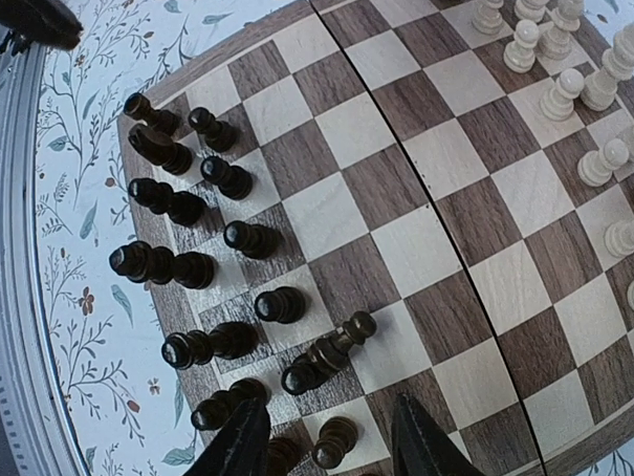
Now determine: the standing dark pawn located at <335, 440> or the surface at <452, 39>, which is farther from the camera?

Comparing the surface at <452, 39> and the standing dark pawn located at <335, 440>, the more distant object is the surface at <452, 39>.

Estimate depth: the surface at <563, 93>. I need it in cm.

From the lens, the surface at <563, 93> is about 11.7 centimetres away.

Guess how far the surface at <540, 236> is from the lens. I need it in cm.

In this image, the depth of the surface at <540, 236> is roughly 12.9 centimetres.

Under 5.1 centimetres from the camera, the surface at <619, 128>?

no

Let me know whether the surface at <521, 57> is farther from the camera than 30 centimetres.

no

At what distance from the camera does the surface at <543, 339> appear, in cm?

The surface at <543, 339> appears at a camera distance of 12.2 centimetres.

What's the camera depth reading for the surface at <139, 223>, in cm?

The distance between the lens and the surface at <139, 223> is 18.1 centimetres.

